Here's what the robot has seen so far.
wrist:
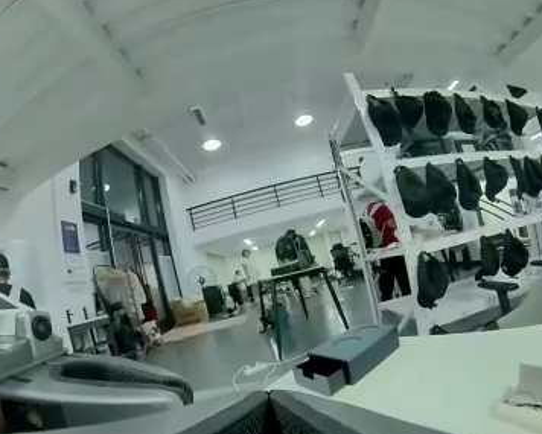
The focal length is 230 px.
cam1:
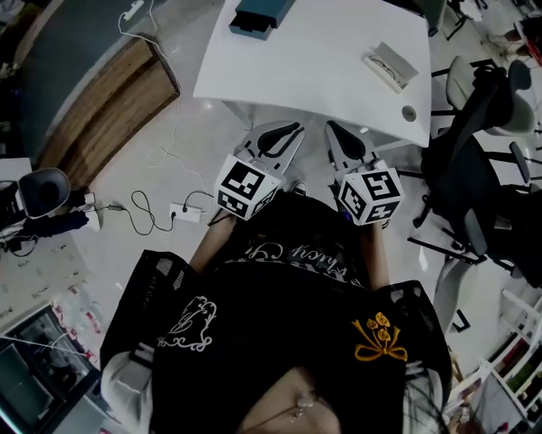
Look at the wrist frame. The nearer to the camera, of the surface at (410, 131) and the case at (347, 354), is the case at (347, 354).
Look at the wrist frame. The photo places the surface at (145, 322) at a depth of 367.7 cm.
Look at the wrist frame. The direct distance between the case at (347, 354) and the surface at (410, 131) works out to 120.0 cm.
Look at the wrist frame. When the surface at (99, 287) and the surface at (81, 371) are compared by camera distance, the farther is the surface at (99, 287).
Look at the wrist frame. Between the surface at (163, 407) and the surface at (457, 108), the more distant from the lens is the surface at (457, 108).
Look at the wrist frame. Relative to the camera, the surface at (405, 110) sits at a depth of 111.6 cm.
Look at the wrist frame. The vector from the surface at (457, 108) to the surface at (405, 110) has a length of 39.4 cm.
